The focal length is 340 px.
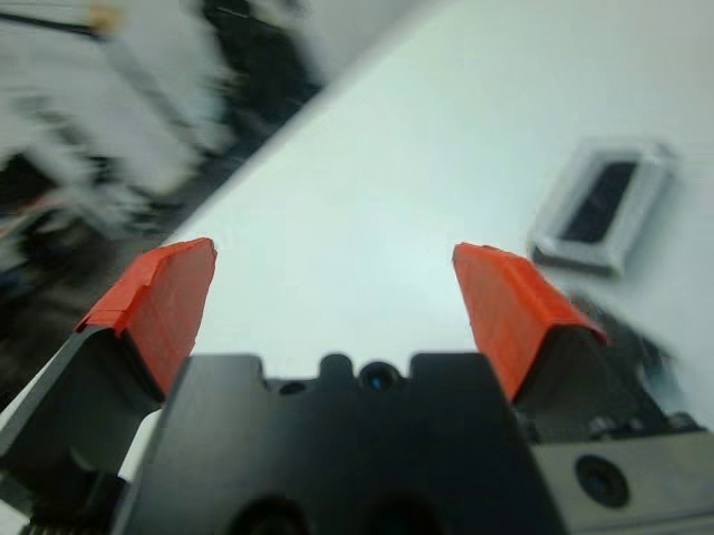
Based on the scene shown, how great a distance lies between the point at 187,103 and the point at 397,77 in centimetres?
241.6

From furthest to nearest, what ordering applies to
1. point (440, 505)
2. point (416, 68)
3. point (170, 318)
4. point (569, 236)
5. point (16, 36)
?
point (16, 36)
point (416, 68)
point (569, 236)
point (170, 318)
point (440, 505)

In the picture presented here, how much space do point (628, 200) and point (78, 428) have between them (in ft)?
0.938

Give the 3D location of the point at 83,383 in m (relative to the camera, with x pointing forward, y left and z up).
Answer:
(0.066, 0.050, -0.021)

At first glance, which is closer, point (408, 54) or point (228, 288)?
point (228, 288)

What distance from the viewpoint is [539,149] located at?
0.989 ft

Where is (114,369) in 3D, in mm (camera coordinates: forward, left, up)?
(75, 49, -20)

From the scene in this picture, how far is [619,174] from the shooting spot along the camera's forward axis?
221 millimetres

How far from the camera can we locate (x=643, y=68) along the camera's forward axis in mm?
300

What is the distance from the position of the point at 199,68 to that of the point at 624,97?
2.747 m

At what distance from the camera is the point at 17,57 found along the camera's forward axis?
6.547ft

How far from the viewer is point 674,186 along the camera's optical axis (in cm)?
21.7

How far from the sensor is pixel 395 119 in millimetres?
480

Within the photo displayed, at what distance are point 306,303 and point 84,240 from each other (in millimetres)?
3051

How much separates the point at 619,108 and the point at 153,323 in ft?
1.270

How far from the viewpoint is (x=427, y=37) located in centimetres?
62.4

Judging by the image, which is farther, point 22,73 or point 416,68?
point 22,73

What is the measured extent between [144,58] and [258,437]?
293.5 cm

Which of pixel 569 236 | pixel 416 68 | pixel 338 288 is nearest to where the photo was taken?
pixel 569 236

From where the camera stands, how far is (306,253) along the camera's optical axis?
0.381m

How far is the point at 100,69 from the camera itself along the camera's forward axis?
216.9 cm

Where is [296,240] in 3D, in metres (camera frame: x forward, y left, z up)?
(0.410, 0.048, 0.049)

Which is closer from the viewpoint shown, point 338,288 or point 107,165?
point 338,288
